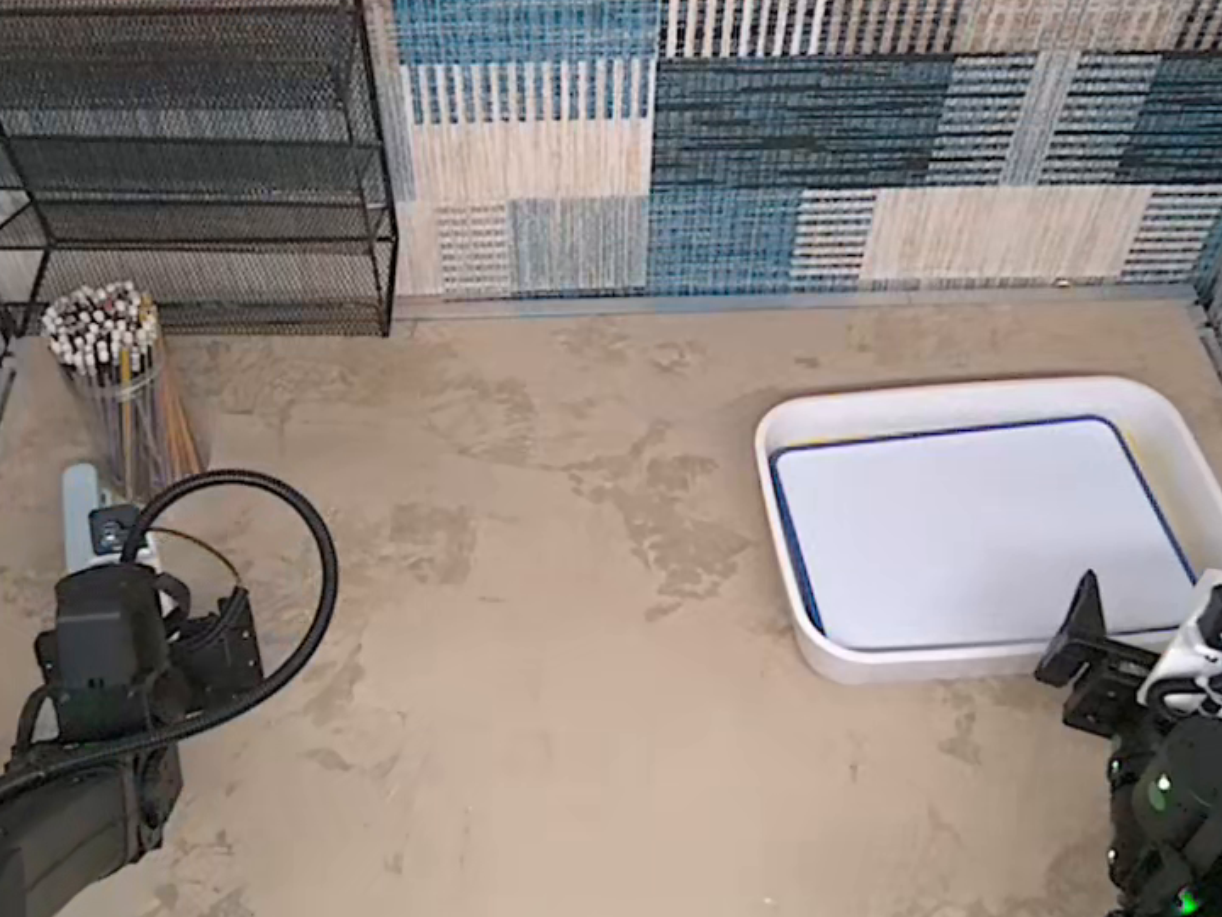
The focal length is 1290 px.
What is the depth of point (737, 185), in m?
1.18
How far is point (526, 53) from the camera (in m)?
1.07
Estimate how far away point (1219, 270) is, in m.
1.25
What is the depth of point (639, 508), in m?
1.09
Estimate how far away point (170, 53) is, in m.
1.05
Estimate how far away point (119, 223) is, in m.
1.18
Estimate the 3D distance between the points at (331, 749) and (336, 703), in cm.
3.9
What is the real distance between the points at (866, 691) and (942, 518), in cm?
16.8
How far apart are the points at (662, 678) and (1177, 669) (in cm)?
36.0
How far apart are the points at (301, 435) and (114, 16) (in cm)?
37.5
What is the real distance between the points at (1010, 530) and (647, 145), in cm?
45.1
